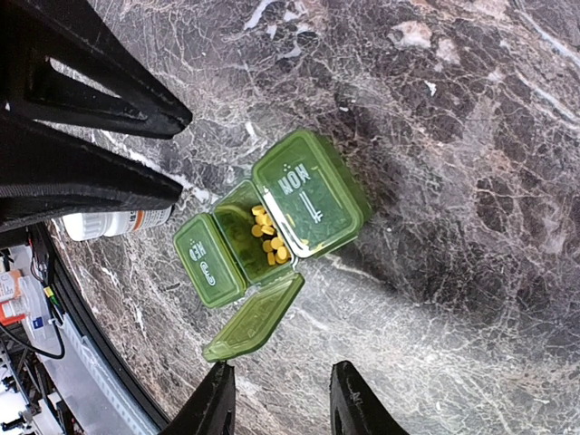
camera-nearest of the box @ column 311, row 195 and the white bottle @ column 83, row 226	The box
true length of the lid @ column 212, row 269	4.0 cm
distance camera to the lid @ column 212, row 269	13.2 cm
